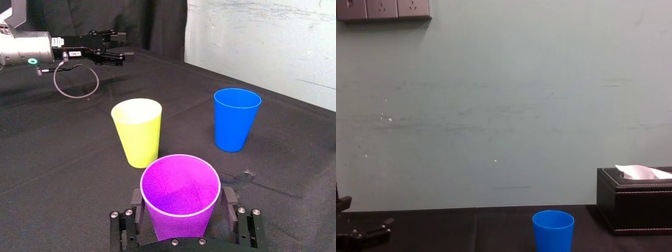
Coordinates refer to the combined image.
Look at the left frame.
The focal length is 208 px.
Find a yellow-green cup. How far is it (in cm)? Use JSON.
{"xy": [137, 131], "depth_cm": 24.2}
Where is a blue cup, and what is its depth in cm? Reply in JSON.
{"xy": [236, 118], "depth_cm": 27.3}
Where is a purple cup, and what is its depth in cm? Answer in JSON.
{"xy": [181, 194], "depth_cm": 21.0}
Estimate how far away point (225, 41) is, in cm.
84.8
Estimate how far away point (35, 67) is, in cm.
67.4
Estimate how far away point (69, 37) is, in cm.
39.8
